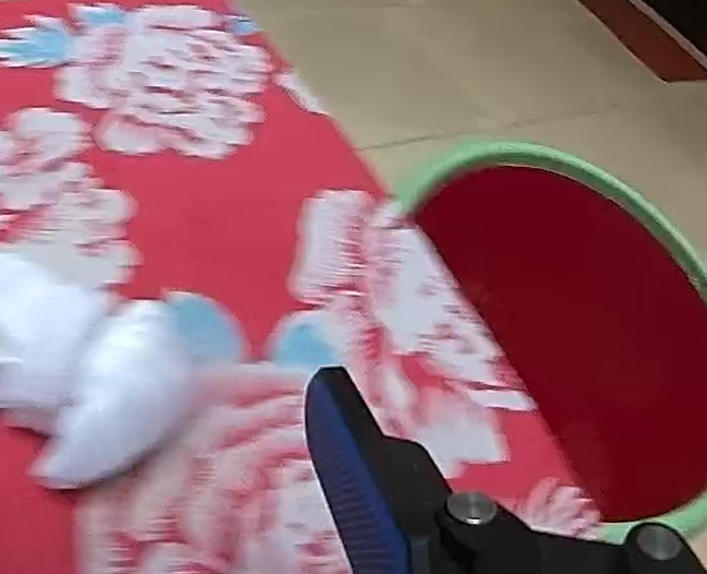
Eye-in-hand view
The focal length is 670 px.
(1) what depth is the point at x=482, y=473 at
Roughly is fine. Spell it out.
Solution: Two hundred thirty-six millimetres
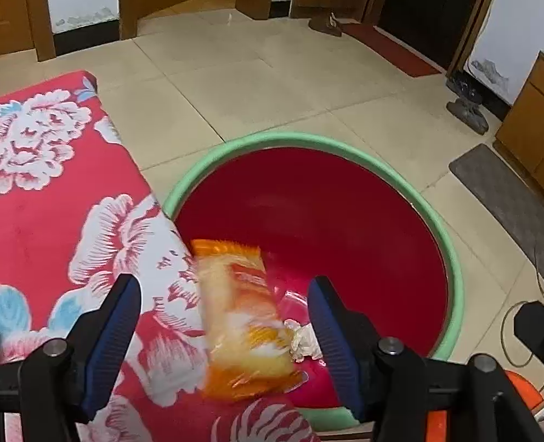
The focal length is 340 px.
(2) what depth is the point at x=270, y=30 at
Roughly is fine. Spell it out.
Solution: One thousand eight hundred three millimetres
